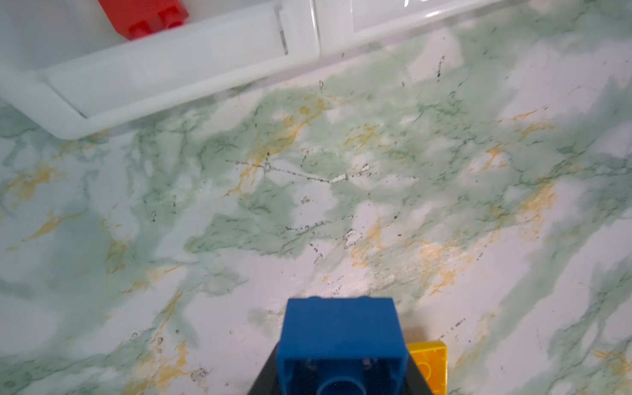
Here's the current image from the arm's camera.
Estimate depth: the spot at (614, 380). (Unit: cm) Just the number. 21.0
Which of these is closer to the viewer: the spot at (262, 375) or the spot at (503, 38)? spot at (262, 375)
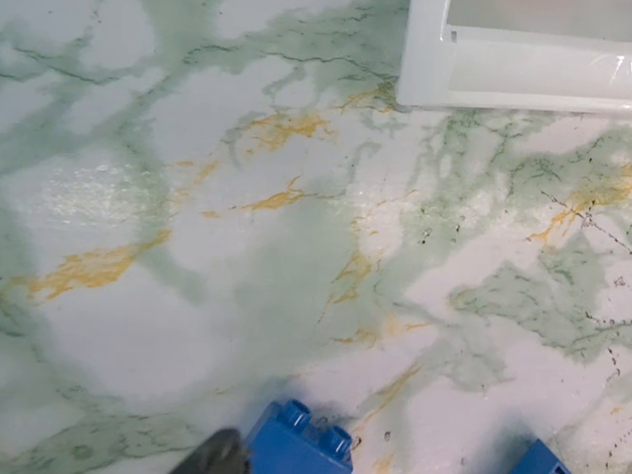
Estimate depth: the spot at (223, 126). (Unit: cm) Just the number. 21.0
